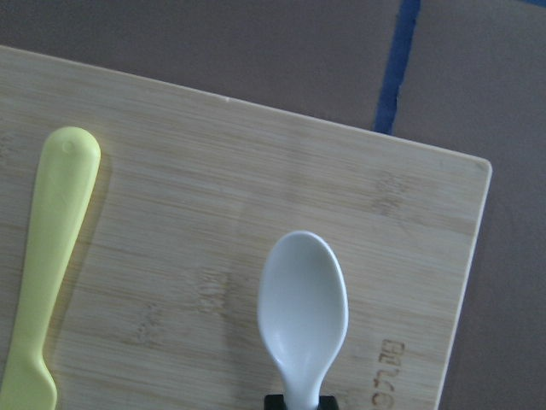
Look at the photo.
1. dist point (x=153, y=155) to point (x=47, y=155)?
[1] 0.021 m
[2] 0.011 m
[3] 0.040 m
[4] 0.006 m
3
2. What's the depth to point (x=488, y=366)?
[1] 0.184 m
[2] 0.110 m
1
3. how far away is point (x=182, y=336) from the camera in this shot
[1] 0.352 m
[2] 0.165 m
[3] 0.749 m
2
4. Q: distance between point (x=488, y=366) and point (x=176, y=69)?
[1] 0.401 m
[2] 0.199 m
2
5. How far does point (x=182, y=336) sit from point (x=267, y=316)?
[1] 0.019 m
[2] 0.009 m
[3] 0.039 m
3
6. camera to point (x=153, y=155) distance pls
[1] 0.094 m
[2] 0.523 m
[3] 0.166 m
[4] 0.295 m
3
